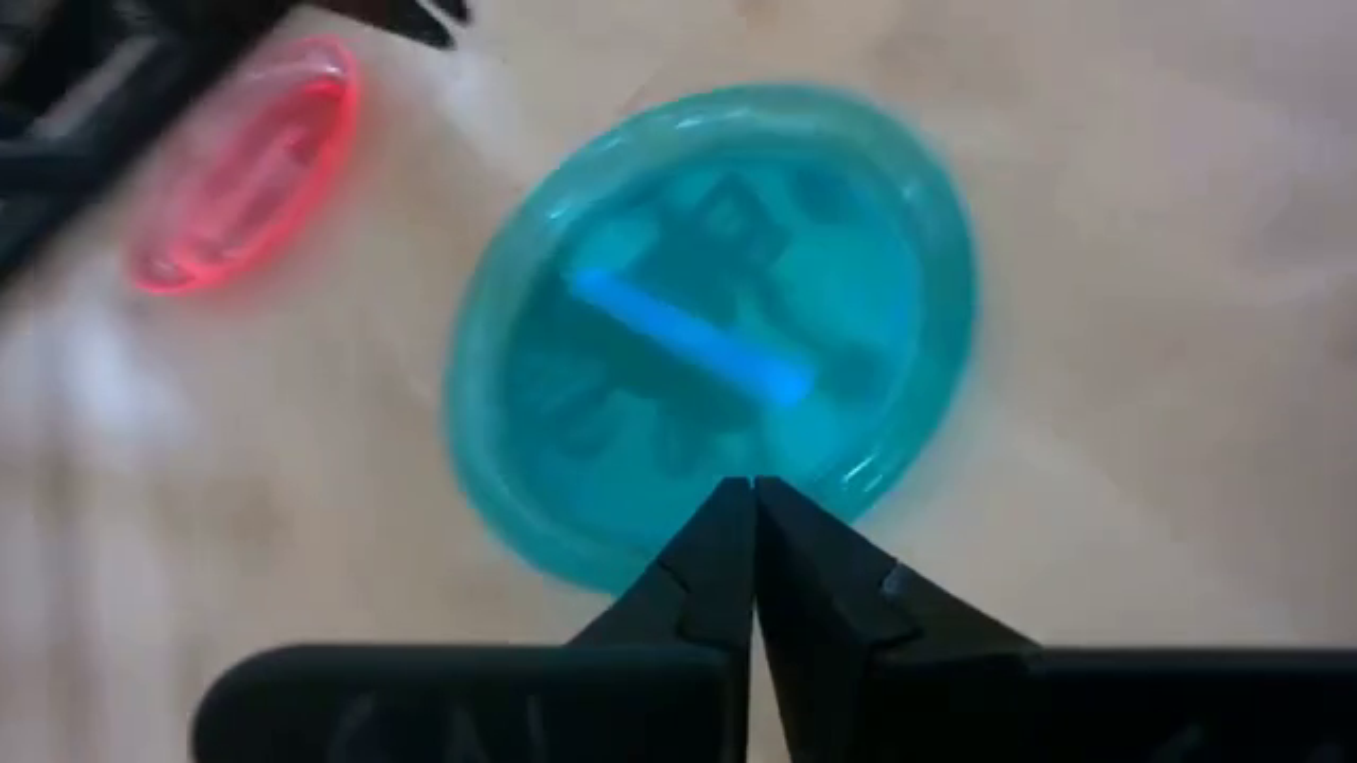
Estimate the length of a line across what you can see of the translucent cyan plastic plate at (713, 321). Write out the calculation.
Physical size ≈ 16.6 cm
Edges: (446, 405), (970, 248)
Size in the image = √((970 - 446)² + (405 - 248)²) = 547 px
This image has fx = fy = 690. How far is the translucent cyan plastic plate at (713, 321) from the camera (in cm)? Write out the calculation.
Distance from the camera = focal length · physical size / size in the image = 690 · 16.6 / 547 = 20.9 cm
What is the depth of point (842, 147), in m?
0.202
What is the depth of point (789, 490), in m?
0.101
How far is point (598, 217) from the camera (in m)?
0.228
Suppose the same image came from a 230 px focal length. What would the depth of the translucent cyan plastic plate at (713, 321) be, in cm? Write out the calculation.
Distance from the camera = focal length · physical size / size in the image = 230 · 16.6 / 547 = 7.0 cm
